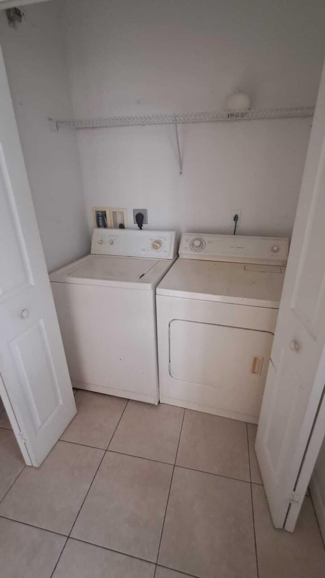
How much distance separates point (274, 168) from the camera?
1.63 metres

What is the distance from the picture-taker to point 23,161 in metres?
1.08

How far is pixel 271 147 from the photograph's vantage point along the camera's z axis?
5.23 ft

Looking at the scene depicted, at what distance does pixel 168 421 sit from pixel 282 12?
245 centimetres

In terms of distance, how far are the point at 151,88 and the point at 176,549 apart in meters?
2.52

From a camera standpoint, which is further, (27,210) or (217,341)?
(217,341)

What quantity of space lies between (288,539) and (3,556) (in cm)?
121

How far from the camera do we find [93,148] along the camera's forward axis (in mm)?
1875

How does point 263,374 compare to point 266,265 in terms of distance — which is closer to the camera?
point 263,374

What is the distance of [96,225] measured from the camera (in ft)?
6.84

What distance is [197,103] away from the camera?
1.62 metres

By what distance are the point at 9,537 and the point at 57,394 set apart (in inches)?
23.7

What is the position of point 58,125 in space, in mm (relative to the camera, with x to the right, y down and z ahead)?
(-691, -1081, 1644)

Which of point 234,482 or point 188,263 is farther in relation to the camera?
point 188,263

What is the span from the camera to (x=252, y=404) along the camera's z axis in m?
1.50

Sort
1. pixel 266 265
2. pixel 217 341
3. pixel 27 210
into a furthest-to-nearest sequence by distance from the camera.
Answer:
pixel 266 265
pixel 217 341
pixel 27 210

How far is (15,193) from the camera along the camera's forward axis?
1.05 metres

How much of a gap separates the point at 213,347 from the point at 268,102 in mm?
1517

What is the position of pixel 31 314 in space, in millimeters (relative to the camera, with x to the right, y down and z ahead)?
(-633, 124, 1202)

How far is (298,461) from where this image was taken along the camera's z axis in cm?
92

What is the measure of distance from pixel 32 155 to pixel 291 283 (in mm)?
1562

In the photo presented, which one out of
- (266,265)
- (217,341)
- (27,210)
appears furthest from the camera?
(266,265)

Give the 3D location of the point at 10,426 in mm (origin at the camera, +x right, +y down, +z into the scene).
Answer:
(-1001, 910, 1639)
